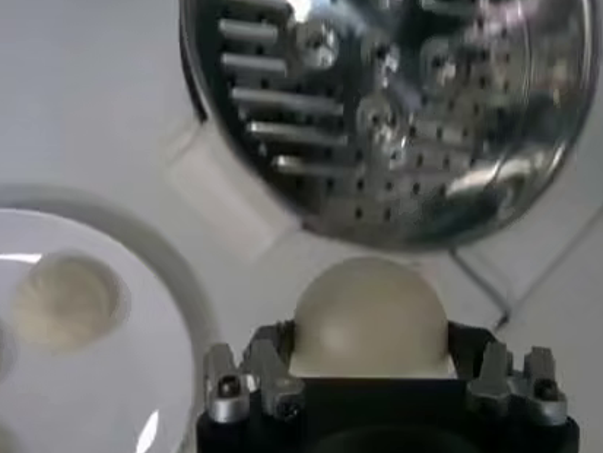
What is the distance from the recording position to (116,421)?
1.540ft

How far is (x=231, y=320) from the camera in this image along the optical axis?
500mm

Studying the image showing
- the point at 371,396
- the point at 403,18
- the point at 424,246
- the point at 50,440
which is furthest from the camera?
the point at 50,440

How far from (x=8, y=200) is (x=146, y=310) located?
0.503 feet

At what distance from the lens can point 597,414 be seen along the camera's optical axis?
60.9 centimetres

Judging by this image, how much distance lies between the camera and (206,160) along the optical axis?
0.298 meters

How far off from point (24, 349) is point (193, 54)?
32.8cm

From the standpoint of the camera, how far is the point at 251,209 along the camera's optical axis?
1.005 feet

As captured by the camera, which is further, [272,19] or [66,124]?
[66,124]

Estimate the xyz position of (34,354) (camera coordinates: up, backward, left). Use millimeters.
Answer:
(-114, -455, 237)

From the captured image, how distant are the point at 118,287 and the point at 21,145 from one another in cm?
15.2

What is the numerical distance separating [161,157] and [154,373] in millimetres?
205

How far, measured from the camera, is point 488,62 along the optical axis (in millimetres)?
393

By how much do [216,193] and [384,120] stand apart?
0.151 meters

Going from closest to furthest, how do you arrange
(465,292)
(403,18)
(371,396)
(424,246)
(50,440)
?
(371,396), (424,246), (403,18), (50,440), (465,292)

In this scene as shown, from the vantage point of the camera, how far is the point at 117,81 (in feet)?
1.543

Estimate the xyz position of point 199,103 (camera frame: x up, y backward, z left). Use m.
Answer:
(0.080, -0.322, 0.066)

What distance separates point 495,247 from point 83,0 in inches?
19.92

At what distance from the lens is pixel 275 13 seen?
34.9 cm

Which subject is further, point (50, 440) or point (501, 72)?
point (50, 440)

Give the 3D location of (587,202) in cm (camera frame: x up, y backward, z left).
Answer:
(3.2, -60.1, -37.7)

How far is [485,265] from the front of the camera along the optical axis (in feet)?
1.863

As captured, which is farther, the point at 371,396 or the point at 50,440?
the point at 50,440
